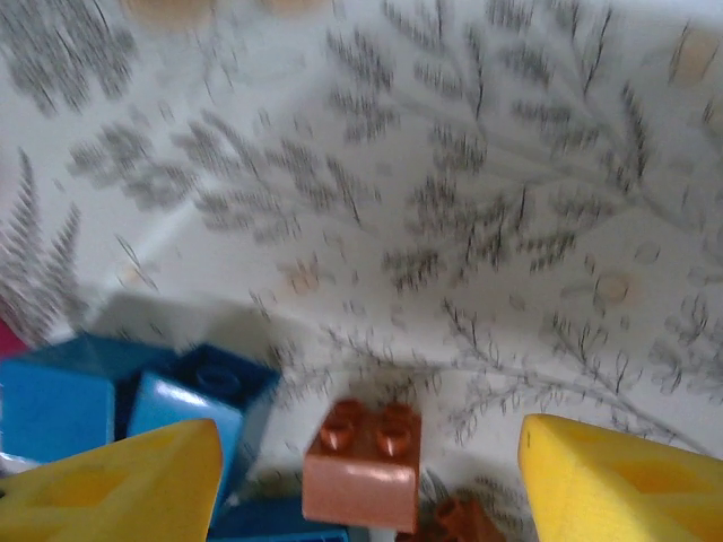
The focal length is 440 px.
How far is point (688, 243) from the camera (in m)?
0.127
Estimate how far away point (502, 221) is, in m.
0.135
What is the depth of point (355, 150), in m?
0.139
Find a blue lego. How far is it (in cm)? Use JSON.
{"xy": [69, 392], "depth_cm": 12.9}
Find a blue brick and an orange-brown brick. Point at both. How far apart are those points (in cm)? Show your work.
Blue brick: at (275, 519), depth ≈ 14.6 cm
Orange-brown brick: at (363, 456), depth ≈ 11.9 cm
Offset in the image plane ≈ 4.4 cm
Depth offset = 14.6 - 11.9 = 2.7 cm
Total distance = sqrt(offset in the image plane^2 + depth offset^2) = sqrt(4.4^2 + 2.7^2) = 5.2 cm
